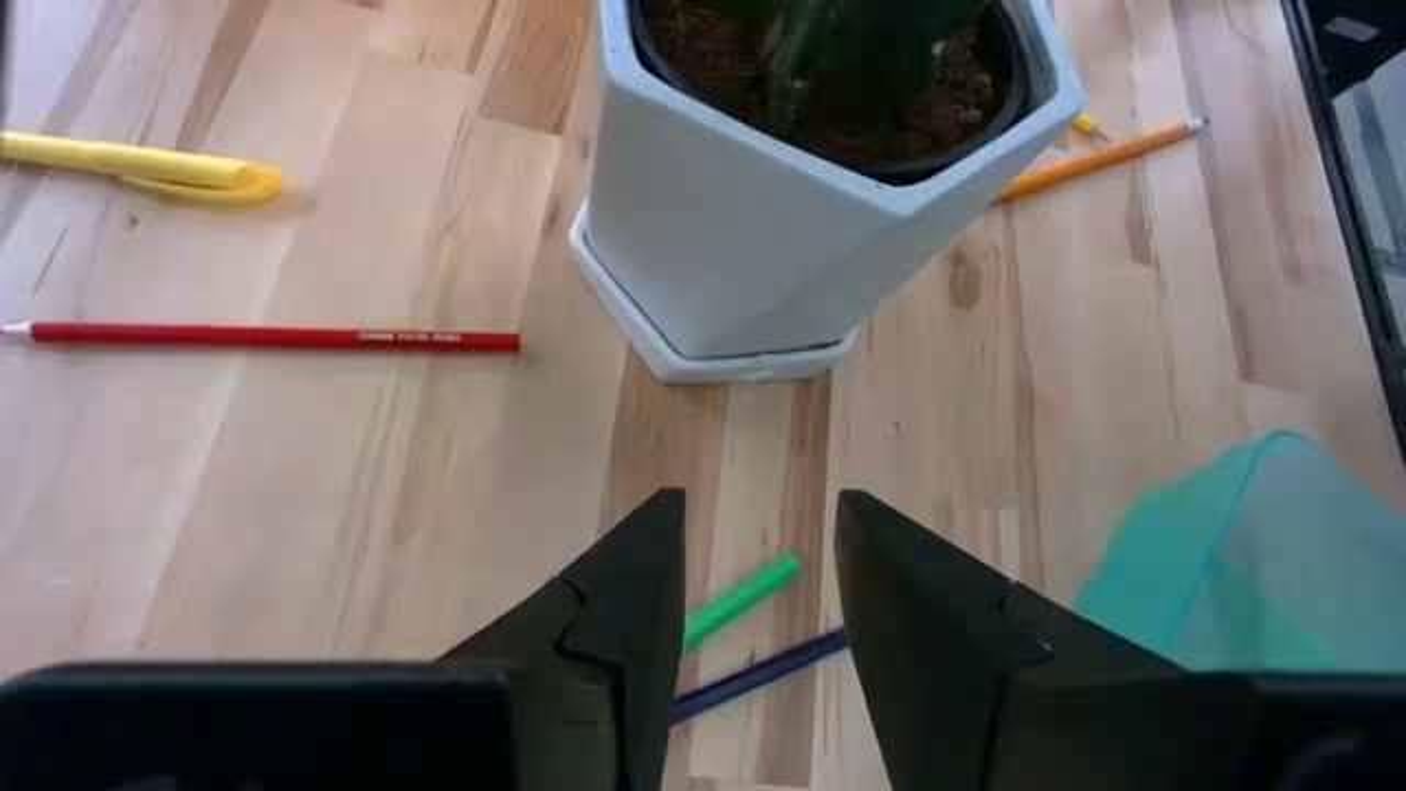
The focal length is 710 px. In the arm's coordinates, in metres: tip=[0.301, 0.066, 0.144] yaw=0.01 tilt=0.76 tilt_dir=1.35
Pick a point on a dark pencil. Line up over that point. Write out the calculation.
Dark pencil: at (759, 669)
Going straight down, the gripper lands at: (645, 622)
Error right in the image: about 0.041 m
Error up in the image: about -0.015 m
Image right, in the arm's axes = (cos(yaw), sin(yaw)) = (cos(0.01), sin(0.01)) = (1.000, 0.010)
Image up, in the arm's axes = (-sin(yaw), cos(yaw)) = (-0.010, 1.000)
Move = error right * image right + error up * image up = 0.041 * (1.000, 0.010) + (-0.015) * (-0.010, 1.000) = (0.041, -0.015) m
Target = tip + move = (0.301, 0.066) + (0.041, -0.015) = (0.342, 0.051) m
Length of the move = sqrt(0.041^2 + (-0.015)^2) = 0.044 m
Lined up to begin with (within 0.02 m)? 0.044 >= 0.02, so no
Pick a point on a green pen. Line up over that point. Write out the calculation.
Green pen: at (737, 598)
Going straight down, the gripper lands at: (645, 622)
Error right in the image: about 0.032 m
Error up in the image: about 0.009 m
Image right, in the arm's axes = (cos(yaw), sin(yaw)) = (cos(0.01), sin(0.01)) = (1.000, 0.010)
Image up, in the arm's axes = (-sin(yaw), cos(yaw)) = (-0.010, 1.000)
Move = error right * image right + error up * image up = 0.032 * (1.000, 0.010) + 0.009 * (-0.010, 1.000) = (0.032, 0.009) m
Target = tip + move = (0.301, 0.066) + (0.032, 0.009) = (0.333, 0.075) m
Length of the move = sqrt(0.032^2 + 0.009^2) = 0.033 m
Lined up to begin with (within 0.02 m)? 0.033 >= 0.02, so no
